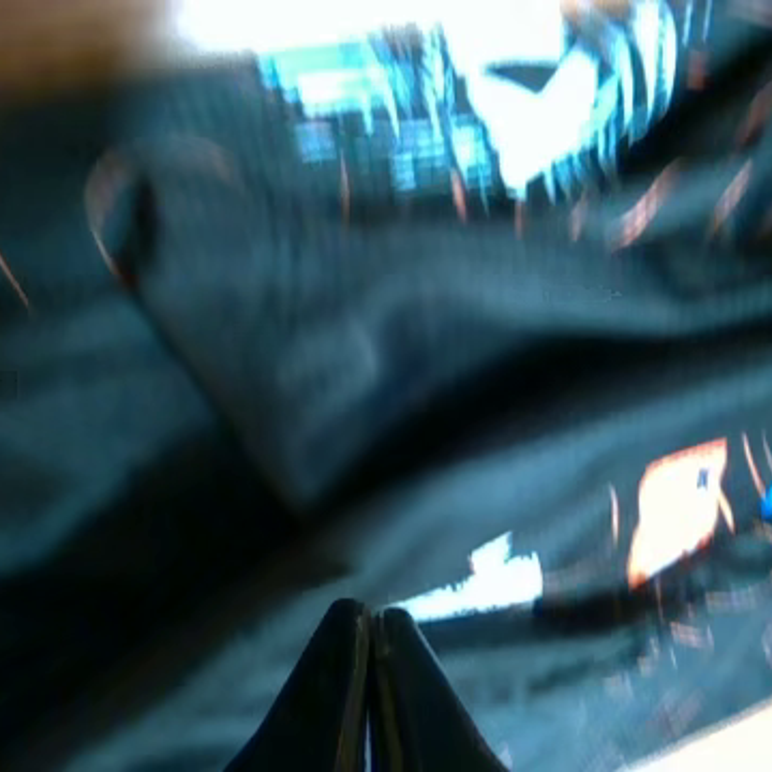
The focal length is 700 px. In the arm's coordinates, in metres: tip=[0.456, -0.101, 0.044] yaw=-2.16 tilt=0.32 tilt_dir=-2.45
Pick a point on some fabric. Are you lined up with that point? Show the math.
Fabric: at (50, 502)
Spot straight below the gripper: (301, 459)
Error right in the picture ≈ -0.043 m
Error up in the picture ≈ 0.001 m
Picture right, in the arm's axes = (cos(yaw), sin(yaw)) = (cos(-2.16), sin(-2.16)) = (-0.556, -0.831)
Picture up, in the arm's axes = (-sin(yaw), cos(yaw)) = (0.831, -0.556)
Move = error right × picture right + error up × picture up = -0.043 × (-0.556, -0.831) + 0.001 × (0.831, -0.556) = (0.025, 0.035) m
Target = tip + move = (0.456, -0.101) + (0.025, 0.035) = (0.481, -0.066) m
Length of the move = √(0.025² + 0.035²) = 0.043 m
Lined up (within 0.02 m)? 0.043 ≥ 0.02, so no
